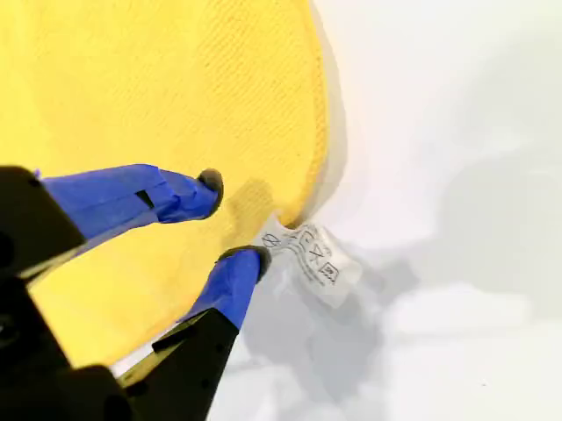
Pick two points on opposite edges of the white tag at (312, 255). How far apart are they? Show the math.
Actual span: about 4.4 cm
Edge pixels: (269, 219), (350, 287)
Apparent span = sqrt((350 - 269)^2 + (287 - 219)^2) = 106 px
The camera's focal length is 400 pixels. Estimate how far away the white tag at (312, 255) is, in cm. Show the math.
Distance from the camera = focal length * actual span / apparent span = 400 * 4.4 / 106 = 16.6 cm
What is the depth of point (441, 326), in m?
0.155
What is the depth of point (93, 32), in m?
0.205
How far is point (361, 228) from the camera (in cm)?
16.2
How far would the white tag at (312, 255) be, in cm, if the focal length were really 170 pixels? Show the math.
Distance from the camera = focal length * actual span / apparent span = 170 * 4.4 / 106 = 7.1 cm
